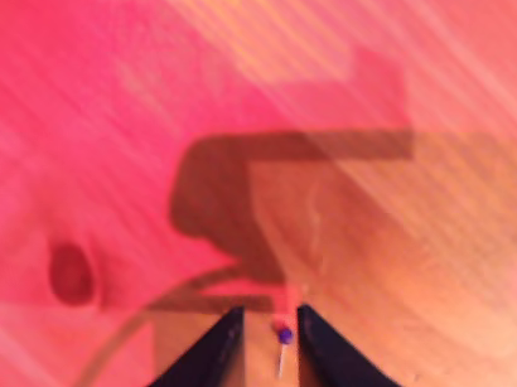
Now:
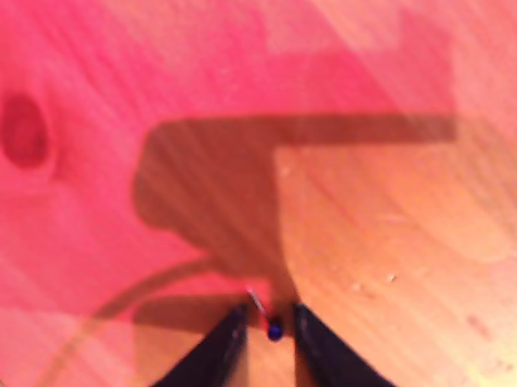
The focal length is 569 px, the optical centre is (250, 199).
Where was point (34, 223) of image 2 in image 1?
[84, 353]
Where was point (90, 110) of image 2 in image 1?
[127, 251]
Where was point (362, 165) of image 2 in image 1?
[374, 278]
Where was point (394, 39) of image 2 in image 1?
[390, 167]
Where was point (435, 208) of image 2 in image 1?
[446, 311]
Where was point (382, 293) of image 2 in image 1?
out of view
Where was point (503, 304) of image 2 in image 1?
out of view
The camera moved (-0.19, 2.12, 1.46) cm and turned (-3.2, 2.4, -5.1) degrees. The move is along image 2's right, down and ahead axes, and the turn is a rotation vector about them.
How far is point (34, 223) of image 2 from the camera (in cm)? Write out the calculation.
In image 1: (84, 353)
Lens distortion: small
With the camera's turn undone = (84, 353) rotated by (3.2, -2.4, 5.1) degrees = (48, 305)
Shift in y = 305 - 223 = 82 px
Pixels from centre = 305 - 199 = 106 px
Depth = (focal length · move down - pixels from centre · move ahead) / shift = (569 · 2.12 - 106 · 1.46) / 82 = (1206.28 - 154.76) / 82 = 1051.52 / 82 = 12.8 cm
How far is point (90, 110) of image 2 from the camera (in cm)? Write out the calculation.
In image 1: (127, 251)
Lens distortion: small
With the camera's turn undone = (127, 251) rotated by (3.2, -2.4, 5.1) degrees = (99, 207)
Shift in y = 207 - 110 = 97 px
Pixels from centre = 207 - 199 = 8 px
Depth = (focal length · move down - pixels from centre · move ahead) / shift = (569 · 2.12 - 8 · 1.46) / 97 = (1206.28 - 11.68) / 97 = 1194.6 / 97 = 12.3 cm
